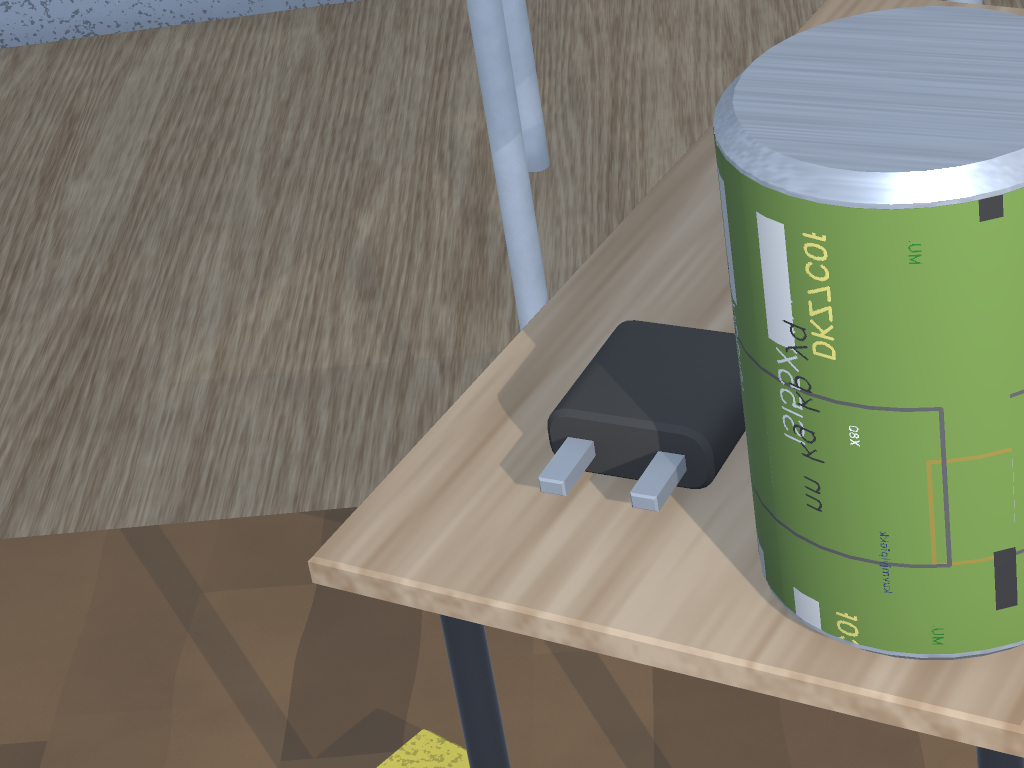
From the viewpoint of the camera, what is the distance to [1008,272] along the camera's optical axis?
1.425 feet

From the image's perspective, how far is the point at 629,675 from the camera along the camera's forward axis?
0.861 metres

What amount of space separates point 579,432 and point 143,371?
1.739m

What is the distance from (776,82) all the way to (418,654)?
46.0 centimetres

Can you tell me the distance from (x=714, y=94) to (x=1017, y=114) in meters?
2.132

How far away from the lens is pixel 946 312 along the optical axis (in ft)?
1.433

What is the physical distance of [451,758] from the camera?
788mm

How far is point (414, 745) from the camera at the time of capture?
2.611 feet

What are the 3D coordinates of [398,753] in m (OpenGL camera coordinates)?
(-0.037, -0.119, -0.794)

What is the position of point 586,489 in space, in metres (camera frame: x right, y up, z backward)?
(0.017, -0.024, -0.551)

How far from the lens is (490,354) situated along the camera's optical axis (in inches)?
86.32

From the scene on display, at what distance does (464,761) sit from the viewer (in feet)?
2.579

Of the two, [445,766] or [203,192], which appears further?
[203,192]

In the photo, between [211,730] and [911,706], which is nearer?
[911,706]

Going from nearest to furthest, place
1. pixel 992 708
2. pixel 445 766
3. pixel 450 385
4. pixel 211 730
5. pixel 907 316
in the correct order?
pixel 907 316
pixel 992 708
pixel 445 766
pixel 211 730
pixel 450 385

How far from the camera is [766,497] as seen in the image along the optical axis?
489 mm

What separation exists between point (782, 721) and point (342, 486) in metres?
1.246
